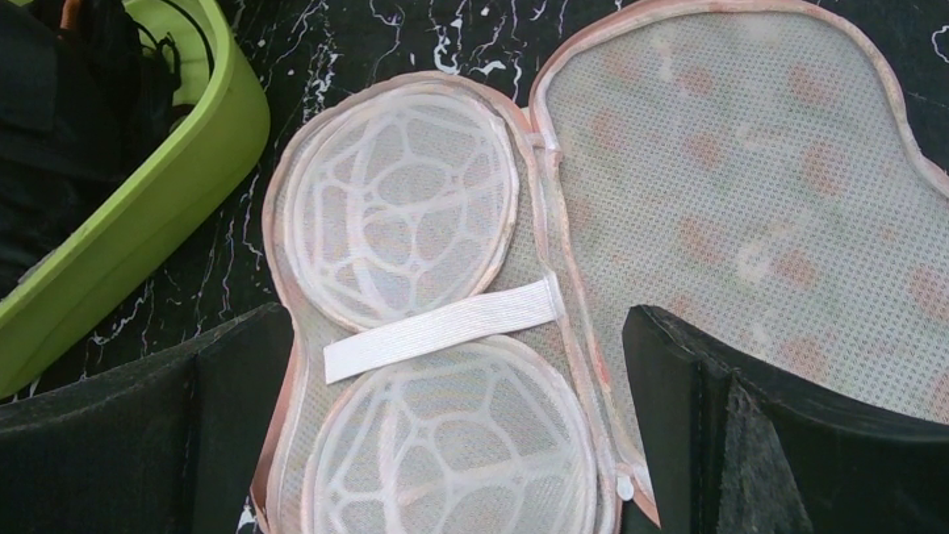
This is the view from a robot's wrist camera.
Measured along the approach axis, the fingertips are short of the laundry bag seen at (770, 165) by 14 centimeters.
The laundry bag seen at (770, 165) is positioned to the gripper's right.
